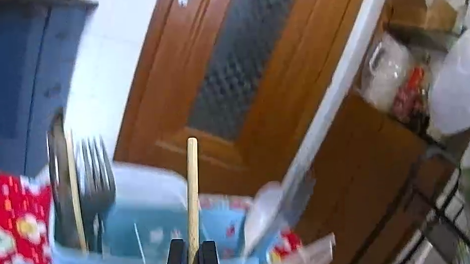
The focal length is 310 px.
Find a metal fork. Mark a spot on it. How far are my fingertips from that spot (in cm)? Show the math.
Where the fingertips would meet: at (195, 249), depth ≈ 13.1 cm
Metal fork: at (98, 197), depth ≈ 21.4 cm
Ahead = object depth - fingertip depth = 21.4 - 13.1 = 8.3 cm
Right of the fingertips ≈ -7.0 cm
Down from the fingertips ≈ -1.4 cm
Straight-line distance = √(ahead² + right² + down²) = √(8.3² + (-7.0)² + (-1.4)²) = 10.9 cm
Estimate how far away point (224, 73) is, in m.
1.33
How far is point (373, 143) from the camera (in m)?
0.96
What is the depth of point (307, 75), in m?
1.32
